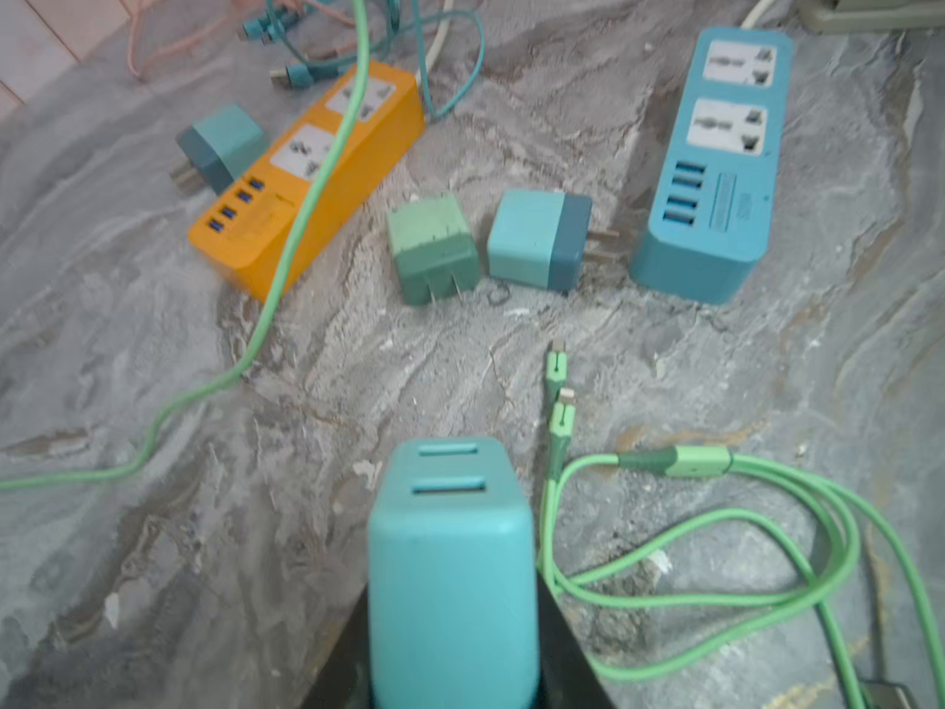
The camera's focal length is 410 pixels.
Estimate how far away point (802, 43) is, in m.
0.264
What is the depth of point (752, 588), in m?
0.148
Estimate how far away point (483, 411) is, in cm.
18.7
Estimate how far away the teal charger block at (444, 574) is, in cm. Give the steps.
Actual span ~ 2.4 cm
Edge pixels: (368, 577), (534, 572)
Apparent span = sqrt((534 - 368)**2 + (577 - 572)**2) = 166 px
Distance from the camera = focal length * actual span / apparent span = 410 * 2.4 / 166 = 5.9 cm
